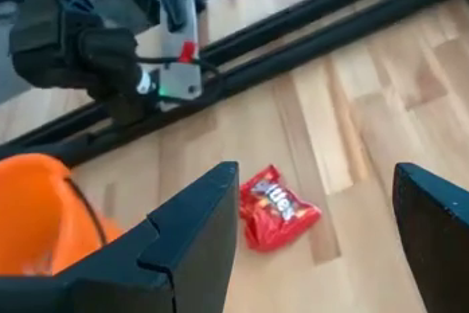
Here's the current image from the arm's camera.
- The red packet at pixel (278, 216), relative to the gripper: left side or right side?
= left
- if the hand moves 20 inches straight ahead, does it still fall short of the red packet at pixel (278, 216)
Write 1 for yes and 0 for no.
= 0
